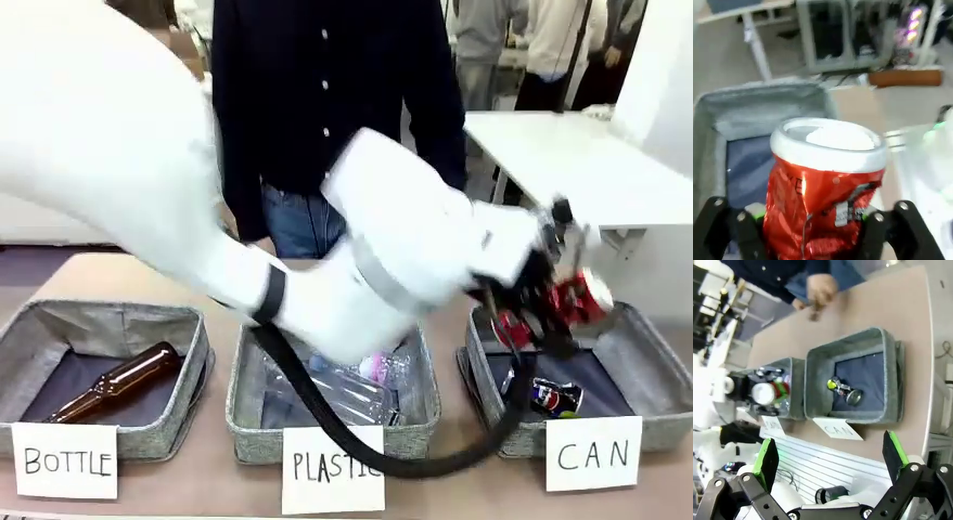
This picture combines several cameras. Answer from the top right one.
the depth at the spot at pixel (851, 78)?
=> ~2047 millimetres
which of the red can at (826, 192) and the spot at pixel (886, 65) does the camera see from farther away
=> The spot at pixel (886, 65)
Where along the depth axis is the spot at pixel (874, 67), counting from the camera?
=> ~2091 millimetres
Is the spot at pixel (862, 118) at less than 600 millimetres from the camera? (yes/no)
=> Yes
What depth would a depth sensor at the camera report for the spot at pixel (869, 163)?
=> ~100 millimetres
Tell me the distance from the camera to the spot at pixel (720, 213).
=> ~99 millimetres
Depth estimate for the spot at pixel (820, 92), please.
=> ~380 millimetres
